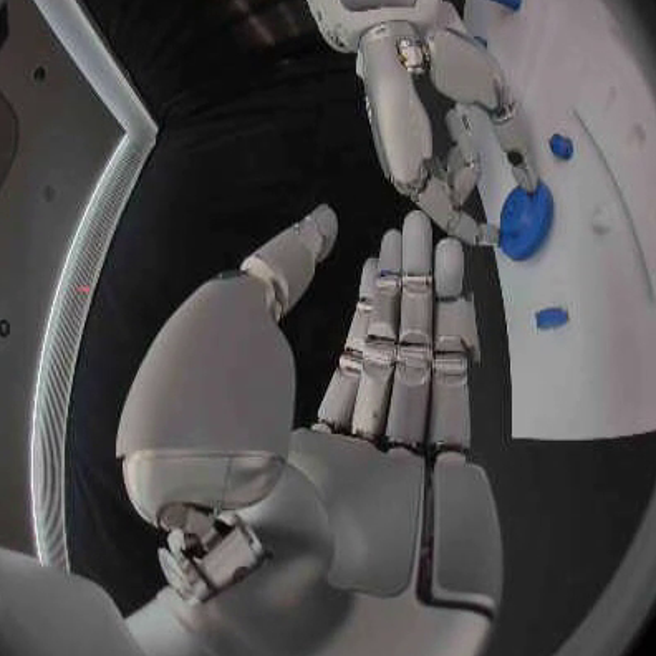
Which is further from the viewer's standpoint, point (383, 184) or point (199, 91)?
point (199, 91)

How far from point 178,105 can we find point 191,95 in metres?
0.136

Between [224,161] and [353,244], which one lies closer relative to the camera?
[353,244]

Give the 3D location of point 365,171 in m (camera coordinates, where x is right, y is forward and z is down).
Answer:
(0.141, 0.725, -0.444)

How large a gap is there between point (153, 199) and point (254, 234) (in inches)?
30.64

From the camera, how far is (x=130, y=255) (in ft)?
2.757

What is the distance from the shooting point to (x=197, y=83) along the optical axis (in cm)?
90.6

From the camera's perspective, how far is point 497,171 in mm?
195

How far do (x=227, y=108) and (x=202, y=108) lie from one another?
24.3cm

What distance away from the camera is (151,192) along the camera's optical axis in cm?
94.0

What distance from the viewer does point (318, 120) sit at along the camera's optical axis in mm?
834

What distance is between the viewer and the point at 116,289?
0.803 m

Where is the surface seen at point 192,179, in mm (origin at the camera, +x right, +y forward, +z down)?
(-663, 886, -583)

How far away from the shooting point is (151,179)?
98.0cm

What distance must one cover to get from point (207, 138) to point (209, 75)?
15.00 inches

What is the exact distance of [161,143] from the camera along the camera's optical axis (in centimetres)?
108.0

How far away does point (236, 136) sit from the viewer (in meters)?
0.904

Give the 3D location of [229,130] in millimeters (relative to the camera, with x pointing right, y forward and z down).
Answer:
(-511, 931, -838)

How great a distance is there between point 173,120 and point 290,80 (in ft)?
2.982

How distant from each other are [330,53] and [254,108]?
48.7 cm

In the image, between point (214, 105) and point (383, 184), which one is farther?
point (214, 105)
